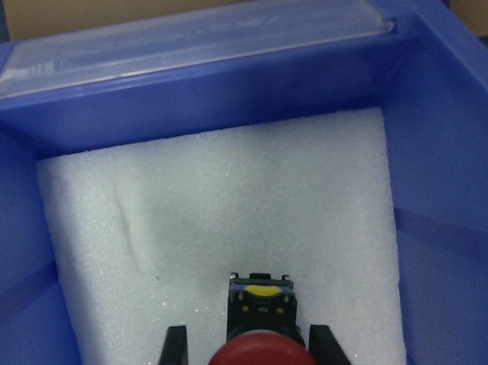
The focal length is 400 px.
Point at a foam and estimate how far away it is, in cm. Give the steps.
Location: (154, 220)
Opposite edges: (62, 284), (395, 246)
Apparent span = sqrt((395 - 62)^2 + (284 - 246)^2) = 335 px
Real span: about 16.6 cm
Distance = focal length * real span / apparent span = 400 * 16.6 / 335 = 19.8 cm
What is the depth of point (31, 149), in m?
0.186
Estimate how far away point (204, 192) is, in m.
0.191
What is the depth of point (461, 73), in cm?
13.1
